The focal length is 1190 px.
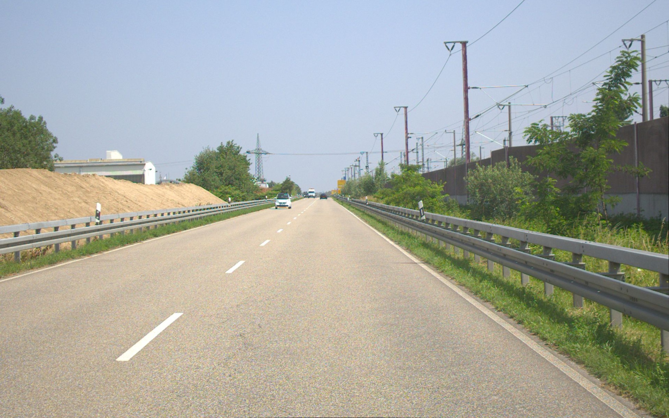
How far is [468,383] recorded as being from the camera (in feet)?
31.7

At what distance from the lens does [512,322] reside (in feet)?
46.4

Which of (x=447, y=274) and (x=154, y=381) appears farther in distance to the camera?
(x=447, y=274)

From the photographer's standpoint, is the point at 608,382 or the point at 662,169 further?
the point at 662,169

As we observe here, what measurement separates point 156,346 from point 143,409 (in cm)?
335

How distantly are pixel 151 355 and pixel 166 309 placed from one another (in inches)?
169

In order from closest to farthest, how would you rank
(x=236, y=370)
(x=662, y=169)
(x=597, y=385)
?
(x=597, y=385) → (x=236, y=370) → (x=662, y=169)

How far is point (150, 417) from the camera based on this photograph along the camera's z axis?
8.20 metres

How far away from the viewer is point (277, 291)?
1826cm

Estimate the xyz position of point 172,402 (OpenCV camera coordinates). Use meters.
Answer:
(-1.16, 1.42, 8.64)

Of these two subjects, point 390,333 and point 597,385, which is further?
point 390,333

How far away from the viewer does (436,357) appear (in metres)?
11.1

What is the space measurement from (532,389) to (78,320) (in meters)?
6.63

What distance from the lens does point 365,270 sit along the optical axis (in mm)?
23114

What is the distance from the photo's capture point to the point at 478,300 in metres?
16.9

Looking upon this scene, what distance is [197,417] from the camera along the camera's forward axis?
321 inches

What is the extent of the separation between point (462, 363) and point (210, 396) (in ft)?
8.92

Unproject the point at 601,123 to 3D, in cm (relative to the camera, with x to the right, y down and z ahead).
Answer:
(664, -200, 2940)

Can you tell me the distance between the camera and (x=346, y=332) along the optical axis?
513 inches

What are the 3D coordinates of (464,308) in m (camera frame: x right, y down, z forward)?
(1.75, 1.36, 15.72)

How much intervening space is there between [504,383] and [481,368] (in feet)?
2.66

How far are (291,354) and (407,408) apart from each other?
2877 mm

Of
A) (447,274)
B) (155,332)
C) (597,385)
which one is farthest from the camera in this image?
(447,274)
